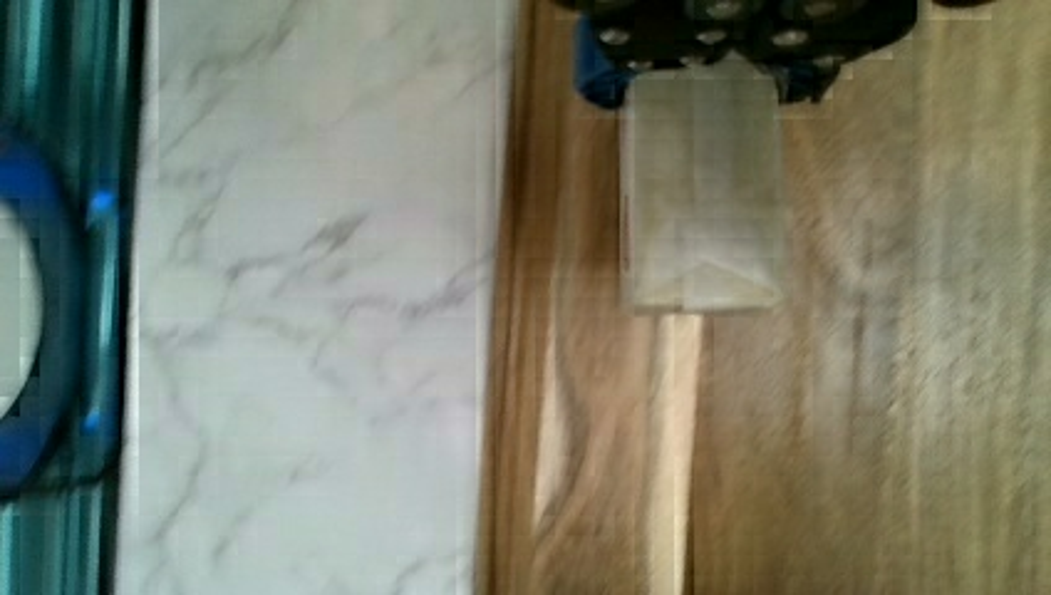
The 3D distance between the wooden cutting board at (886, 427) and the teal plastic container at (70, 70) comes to 43.9 cm.
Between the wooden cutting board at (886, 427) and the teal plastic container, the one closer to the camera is the wooden cutting board.
